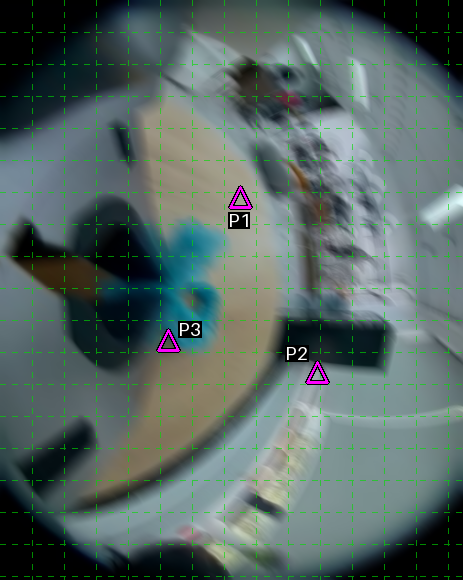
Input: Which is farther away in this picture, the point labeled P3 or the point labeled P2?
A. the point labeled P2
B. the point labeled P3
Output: A
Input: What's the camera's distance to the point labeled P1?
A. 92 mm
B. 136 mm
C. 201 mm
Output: C
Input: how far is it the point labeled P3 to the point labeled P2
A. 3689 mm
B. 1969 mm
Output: B
